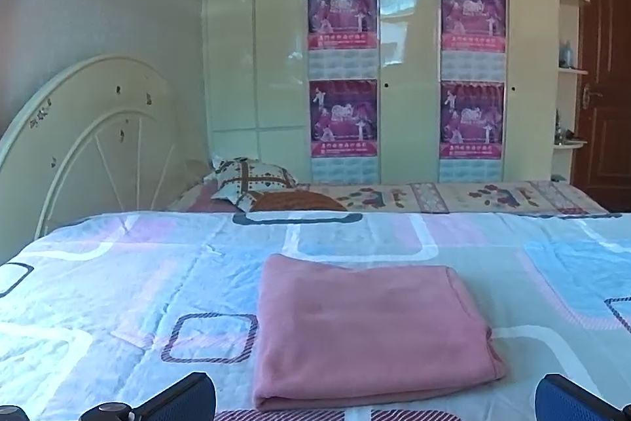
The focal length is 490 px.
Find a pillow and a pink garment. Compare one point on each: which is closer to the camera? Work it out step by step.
Pillow: at (252, 181), depth: about 197.8 cm
Pink garment: at (370, 334), depth: about 50.9 cm
Depths: 50.9 < 197.8
Answer: pink garment
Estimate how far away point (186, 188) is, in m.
2.246
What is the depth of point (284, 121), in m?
2.749
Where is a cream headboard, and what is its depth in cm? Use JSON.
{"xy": [95, 135], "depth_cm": 132.9}
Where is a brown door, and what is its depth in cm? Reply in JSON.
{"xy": [619, 76], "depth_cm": 320.9}
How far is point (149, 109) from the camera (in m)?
1.747
